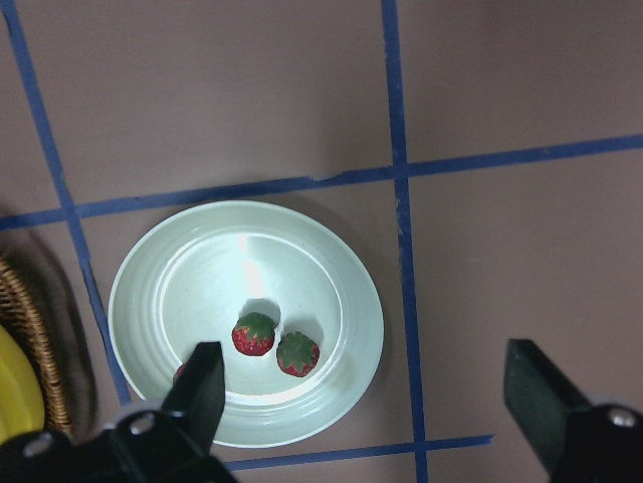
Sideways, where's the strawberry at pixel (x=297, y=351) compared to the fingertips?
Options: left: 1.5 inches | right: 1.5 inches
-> left: 1.5 inches
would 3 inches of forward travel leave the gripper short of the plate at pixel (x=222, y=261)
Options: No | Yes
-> Yes
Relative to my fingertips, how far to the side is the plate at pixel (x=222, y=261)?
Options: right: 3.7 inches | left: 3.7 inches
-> left: 3.7 inches
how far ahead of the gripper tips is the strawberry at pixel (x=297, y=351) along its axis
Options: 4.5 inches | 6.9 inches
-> 6.9 inches
